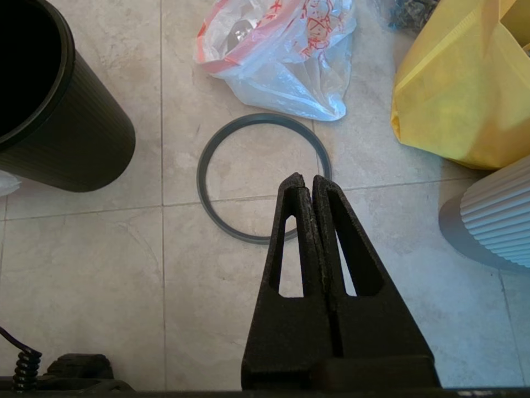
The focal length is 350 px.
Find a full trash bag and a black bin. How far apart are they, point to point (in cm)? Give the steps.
Full trash bag: pixel (281, 49), depth ≈ 57.6 cm
Black bin: pixel (11, 94), depth ≈ 61.2 cm
Offset across the image ≈ 47.7 cm
Depth offset = 61.2 - 57.6 = 3.6 cm
Straight-line distance = sqrt(offset across the image^2 + depth offset^2) = sqrt(47.7^2 + 3.6^2) = 47.8 cm
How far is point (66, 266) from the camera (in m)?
0.653
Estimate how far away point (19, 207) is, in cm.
67.9
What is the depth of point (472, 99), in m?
0.523
